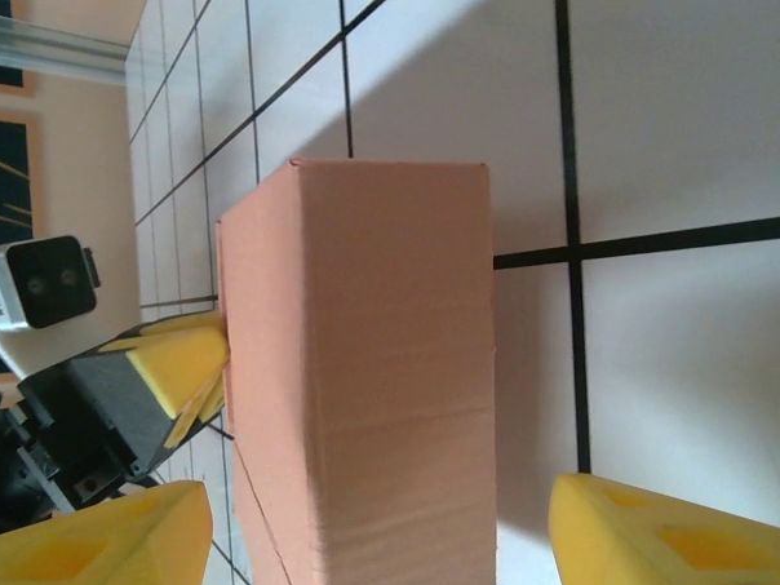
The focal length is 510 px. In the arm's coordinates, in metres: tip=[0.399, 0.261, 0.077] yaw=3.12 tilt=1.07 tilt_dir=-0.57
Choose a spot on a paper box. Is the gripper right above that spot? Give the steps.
Paper box: at (357, 264)
Going straight down, the gripper lands at: (377, 503)
Error right in the picture ≈ 0.003 m
Error up in the picture ≈ 0.044 m
Picture right, in the arm's axes = (cos(yaw), sin(yaw)) = (cos(3.12), sin(3.12)) = (-1.000, 0.022)
Picture up, in the arm's axes = (-sin(yaw), cos(yaw)) = (-0.022, -1.000)
Move = error right × picture right + error up × picture up = 0.003 × (-1.000, 0.022) + 0.044 × (-0.022, -1.000) = (-0.004, -0.044) m
Target = tip + move = (0.399, 0.261) + (-0.004, -0.044) = (0.395, 0.217) m
Length of the move = √((-0.004)² + (-0.044)²) = 0.044 m
Lined up (within 0.02 m)? 0.044 ≥ 0.02, so no
